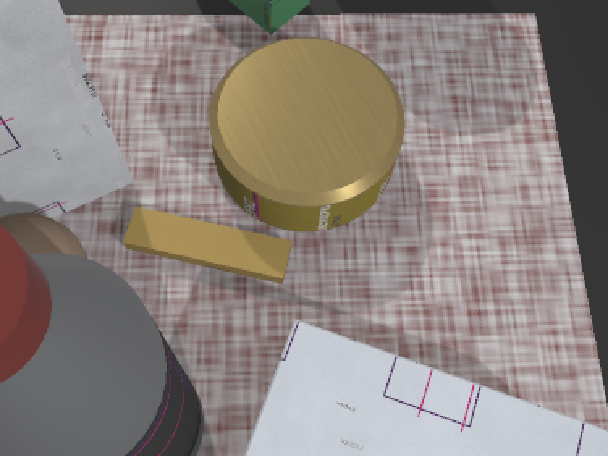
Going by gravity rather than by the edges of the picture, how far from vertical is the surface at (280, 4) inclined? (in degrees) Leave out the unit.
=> 0
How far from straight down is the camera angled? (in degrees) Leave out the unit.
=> 24
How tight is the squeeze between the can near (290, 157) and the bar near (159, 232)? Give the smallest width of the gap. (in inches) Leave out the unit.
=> 0.2
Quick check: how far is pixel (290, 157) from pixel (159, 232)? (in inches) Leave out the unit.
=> 2.6
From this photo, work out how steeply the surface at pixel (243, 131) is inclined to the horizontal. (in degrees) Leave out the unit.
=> 0
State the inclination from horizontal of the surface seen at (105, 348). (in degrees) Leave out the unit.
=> 67
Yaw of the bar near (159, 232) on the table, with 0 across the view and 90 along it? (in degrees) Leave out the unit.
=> 13
